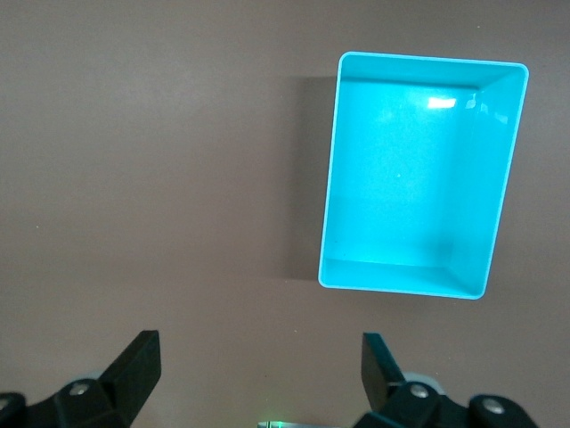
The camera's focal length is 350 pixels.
Operator: Can you estimate how wide the turquoise bin actually is?
Robot: 251 mm
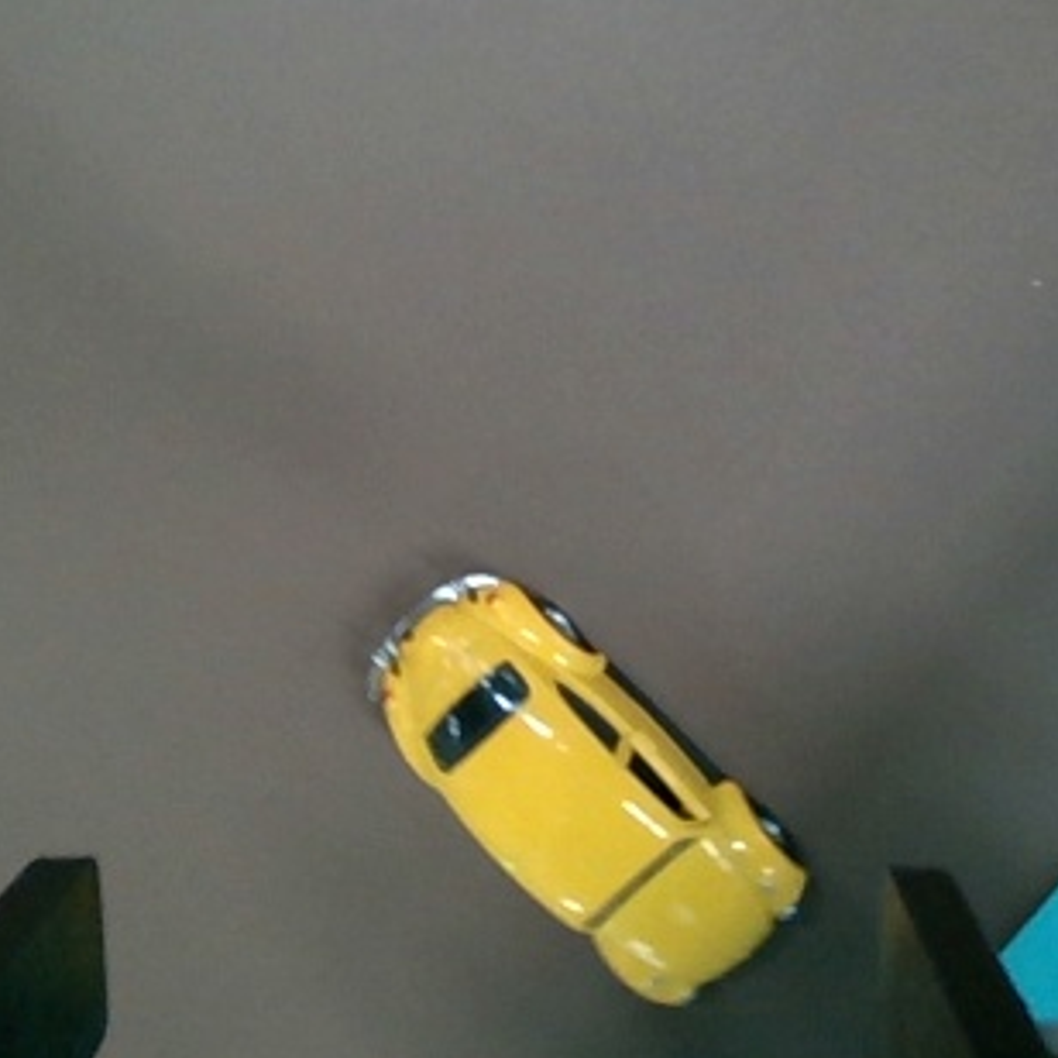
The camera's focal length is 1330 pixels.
Operator: Can you estimate how wide the yellow beetle car actually is?
Robot: 47 mm
